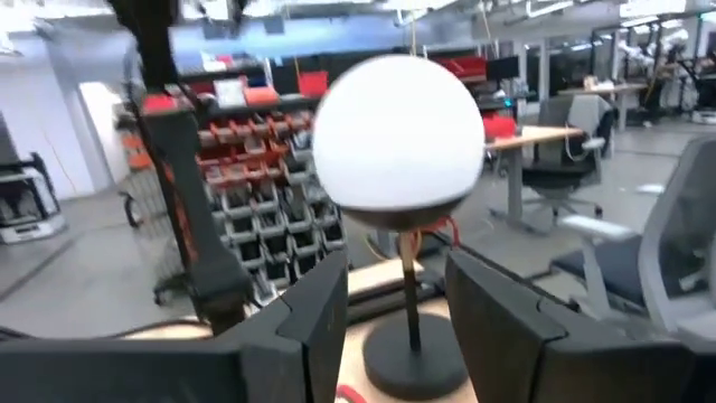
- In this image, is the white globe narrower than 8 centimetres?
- Nope.
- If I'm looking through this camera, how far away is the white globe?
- 35.4 centimetres.
